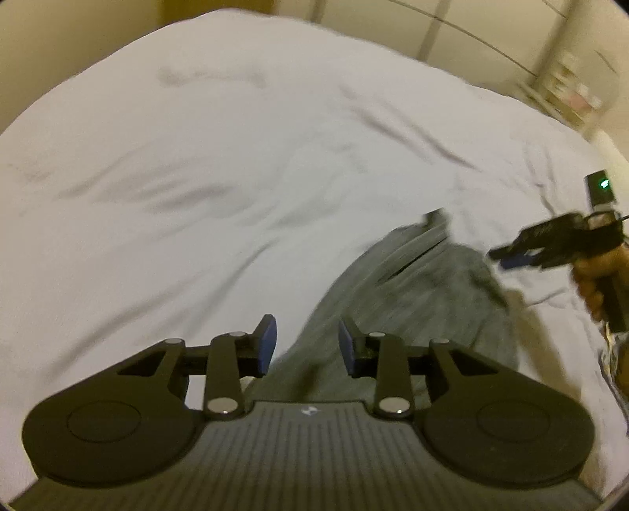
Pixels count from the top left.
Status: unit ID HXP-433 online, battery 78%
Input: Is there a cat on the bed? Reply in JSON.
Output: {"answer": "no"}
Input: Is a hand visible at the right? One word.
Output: Yes
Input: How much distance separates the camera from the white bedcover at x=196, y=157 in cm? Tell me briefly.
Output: Looks like 32.2 centimetres.
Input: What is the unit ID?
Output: The unit ID is HXP-433.
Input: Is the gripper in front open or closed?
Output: It's open
